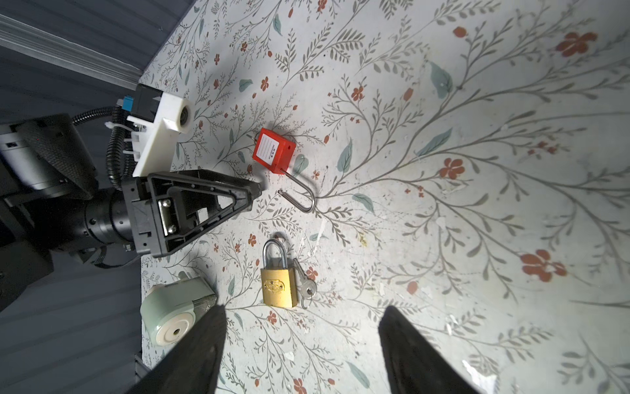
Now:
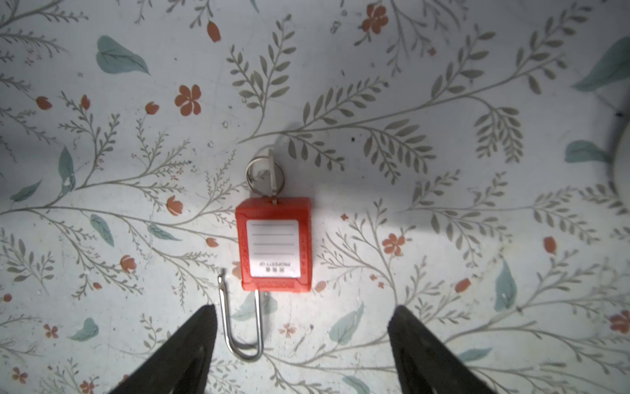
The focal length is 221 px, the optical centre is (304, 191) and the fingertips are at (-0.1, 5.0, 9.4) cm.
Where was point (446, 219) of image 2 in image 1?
[382, 61]
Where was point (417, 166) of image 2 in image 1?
[357, 46]
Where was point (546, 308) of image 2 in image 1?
[483, 74]
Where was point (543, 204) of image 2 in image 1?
[441, 13]
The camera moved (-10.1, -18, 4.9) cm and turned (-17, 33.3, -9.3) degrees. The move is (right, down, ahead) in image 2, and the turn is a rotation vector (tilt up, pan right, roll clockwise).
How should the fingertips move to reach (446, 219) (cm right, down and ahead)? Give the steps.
Same point in image 1: (382, 61)
Lens distortion: small
Corrected for the turn = (382, 61) rotated by (17, -33.3, 9.3) degrees = (282, -28)
Parallax in y = -28 - 219 = -247 px
Pixels from centre = -28 - 191 = -219 px
Depth = (focal length * move down - pixels from centre * move ahead) / parallax = (221 * (-18) - (-219) * 4.9) / (-247) = (-3978 - (-1073.1)) / (-247) = -2904.9 / (-247) = 11.8 cm
Right of the camera ~ 7.7 cm
Down from the camera ~ 1.4 cm
From the fingertips = (right, down, depth) - fingertips = (7.7, 1.4, 11.8) - (-0.1, 5.0, 9.4) = (7.8, -3.6, 2.4) cm
Would closing now pinch that exact spot? no
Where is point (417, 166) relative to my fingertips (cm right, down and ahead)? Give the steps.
Same point in image 1: (357, 46)
Lens distortion: small
Corrected for the turn = (357, 46) rotated by (17, -33.3, 9.3) degrees = (257, -71)
Parallax in y = -71 - 166 = -237 px
Pixels from centre = -71 - 191 = -262 px
Depth = (focal length * move down - pixels from centre * move ahead) / parallax = (221 * (-18) - (-262) * 4.9) / (-237) = (-3978 - (-1283.8)) / (-237) = -2694.2 / (-237) = 11.4 cm
Right of the camera = (x - centre x) * depth / focal length = (417 - 304) * 11.4 / 221 = 5.8 cm
Down from the camera = (y - centre y) * depth / focal length = (166 - 191) * 11.4 / 221 = -1.3 cm
From the fingertips = (right, down, depth) - fingertips = (5.8, -1.3, 11.4) - (-0.1, 5.0, 9.4) = (5.9, -6.3, 2.0) cm
Would closing now pinch that exact spot? no
